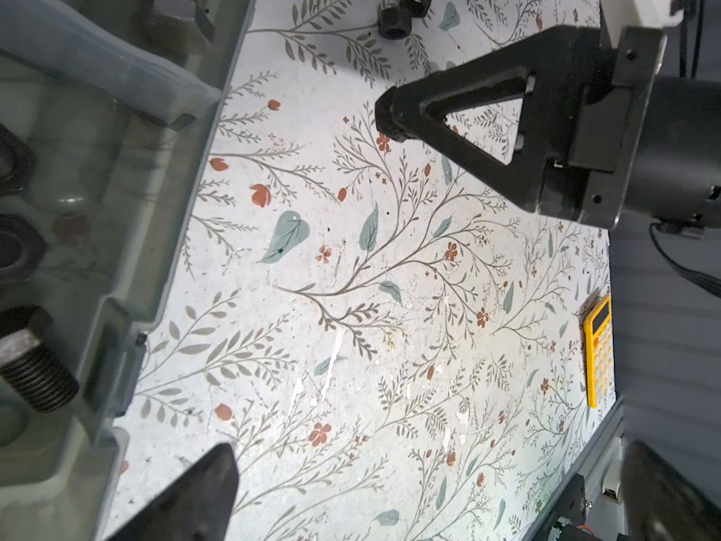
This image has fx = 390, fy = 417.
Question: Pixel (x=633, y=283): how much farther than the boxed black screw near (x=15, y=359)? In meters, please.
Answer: 0.441 m.

